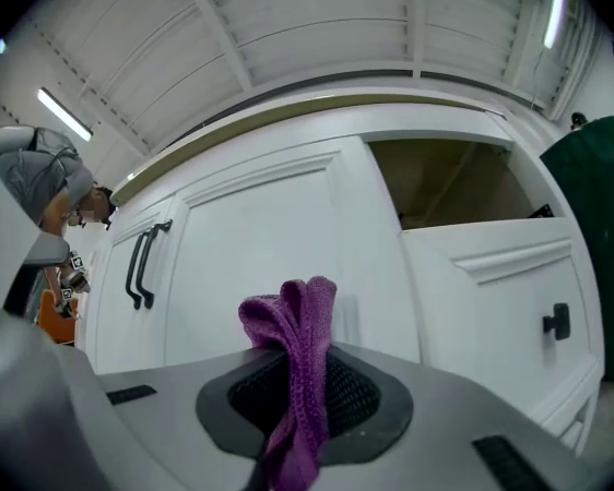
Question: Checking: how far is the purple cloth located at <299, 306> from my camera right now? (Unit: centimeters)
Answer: 9.2 centimeters

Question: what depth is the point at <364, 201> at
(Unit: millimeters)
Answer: 141 millimeters

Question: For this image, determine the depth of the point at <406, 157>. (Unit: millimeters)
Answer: 230 millimeters

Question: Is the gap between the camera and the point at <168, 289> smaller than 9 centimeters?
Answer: no

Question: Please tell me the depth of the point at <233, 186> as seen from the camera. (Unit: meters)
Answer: 0.193 meters

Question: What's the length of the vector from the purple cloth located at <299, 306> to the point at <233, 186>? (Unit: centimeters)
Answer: 17.3 centimeters

